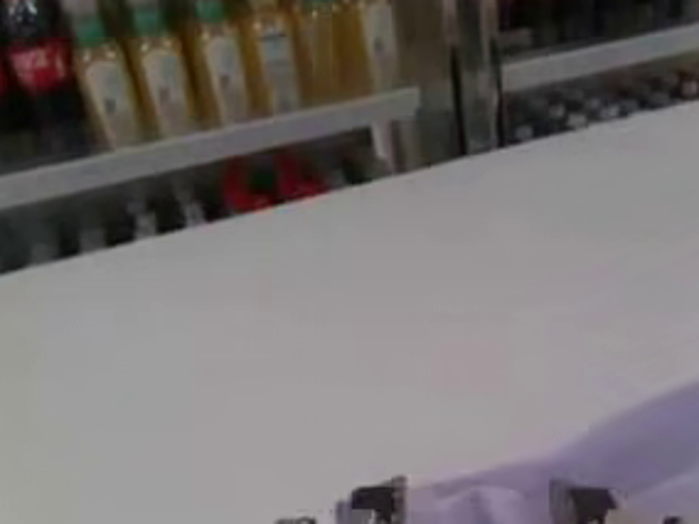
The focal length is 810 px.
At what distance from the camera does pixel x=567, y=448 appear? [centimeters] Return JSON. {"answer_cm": 30.7}
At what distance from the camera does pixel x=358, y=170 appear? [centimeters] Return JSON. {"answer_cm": 133.3}
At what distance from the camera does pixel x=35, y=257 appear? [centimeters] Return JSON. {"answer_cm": 121.0}
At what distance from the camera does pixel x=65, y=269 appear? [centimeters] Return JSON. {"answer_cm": 57.2}
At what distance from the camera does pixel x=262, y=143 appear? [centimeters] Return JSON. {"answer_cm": 111.2}
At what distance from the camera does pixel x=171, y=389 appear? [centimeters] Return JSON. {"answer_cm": 41.8}
